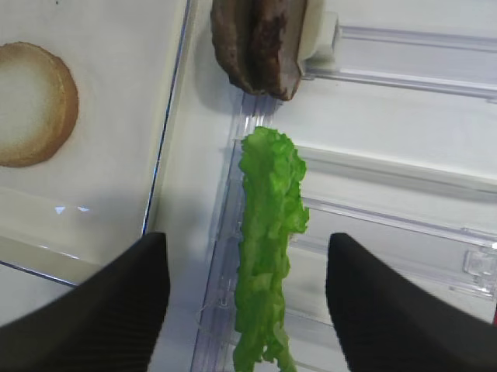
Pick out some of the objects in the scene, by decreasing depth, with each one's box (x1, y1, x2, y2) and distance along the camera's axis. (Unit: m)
clear plastic tray: [0, 0, 182, 284], 0.295 m
bread bun: [0, 42, 78, 167], 0.283 m
clear plastic tray: [191, 95, 497, 372], 0.230 m
white plastic piece: [297, 0, 339, 74], 0.203 m
green lettuce: [233, 127, 309, 372], 0.153 m

